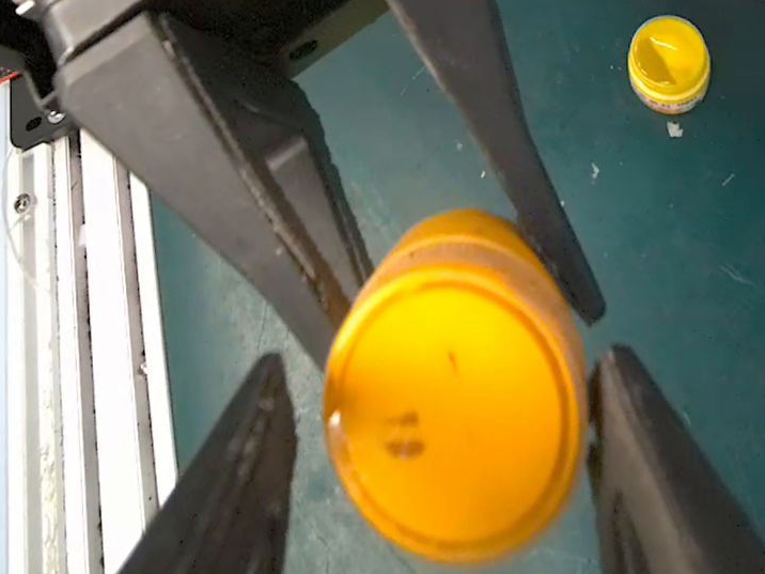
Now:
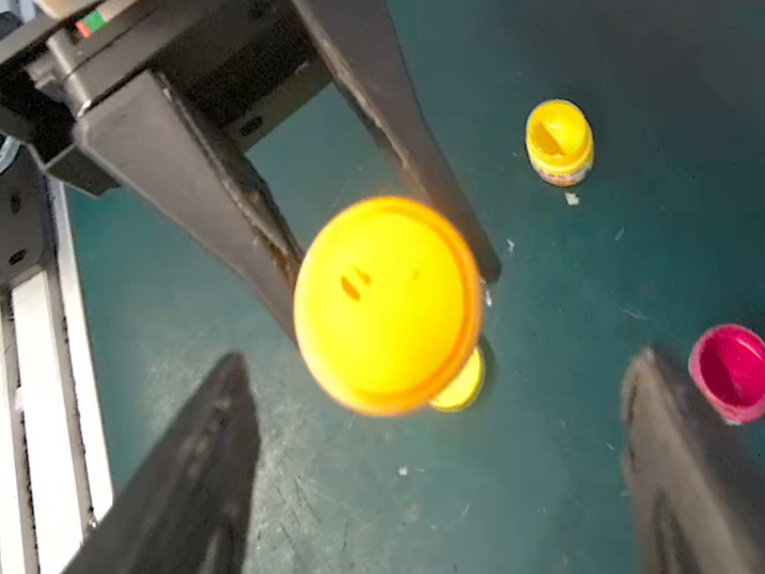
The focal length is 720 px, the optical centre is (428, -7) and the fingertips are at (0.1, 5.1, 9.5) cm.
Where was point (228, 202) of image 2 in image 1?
[246, 197]
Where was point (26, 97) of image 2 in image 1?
[8, 22]
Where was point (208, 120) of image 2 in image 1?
[242, 59]
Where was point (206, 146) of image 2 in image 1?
[219, 121]
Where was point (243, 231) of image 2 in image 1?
[264, 236]
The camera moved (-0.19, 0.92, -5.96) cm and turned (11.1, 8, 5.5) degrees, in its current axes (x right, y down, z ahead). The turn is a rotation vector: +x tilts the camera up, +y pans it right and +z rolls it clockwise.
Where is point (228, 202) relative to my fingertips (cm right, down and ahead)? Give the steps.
Match in image 1: (246, 197)
Lens distortion: small
With the camera's turn undone = (246, 197) rotated by (-11.1, -8, -5.5) degrees = (144, 398)
Parallax in y = 398 - 202 = 196 px
Pixels from centre = 398 - (-7) = 405 px
Depth = (focal length * move down - pixels from centre * move ahead) / parallax = (720 * 0.92 - 405 * (-5.96)) / 196 = (662.4 - (-2413.8)) / 196 = 3076.2 / 196 = 15.7 cm
Right of the camera ~ -4.4 cm
Down from the camera ~ 4.3 cm
Offset = (right, down, depth) - fingertips = (-4.4, 4.3, 15.7) - (0.1, 5.1, 9.5) = (-4.5, -0.8, 6.2) cm
Would closing now pinch that exact spot? no
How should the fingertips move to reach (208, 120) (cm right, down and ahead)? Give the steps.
Match in image 1: (242, 59)
Lens distortion: small
With the camera's turn undone = (242, 59) rotated by (-11.1, -8, -5.5) degrees = (135, 236)
Parallax in y = 236 - 120 = 116 px
Pixels from centre = 236 - (-7) = 243 px
Depth = (focal length * move down - pixels from centre * move ahead) / parallax = (720 * 0.92 - 243 * (-5.96)) / 116 = (662.4 - (-1448.28)) / 116 = 2110.68 / 116 = 18.2 cm
Right of the camera ~ -5.6 cm
Down from the camera ~ 3.0 cm
Offset = (right, down, depth) - fingertips = (-5.6, 3.0, 18.2) - (0.1, 5.1, 9.5) = (-5.7, -2.1, 8.7) cm
Would closing now pinch that exact spot? no
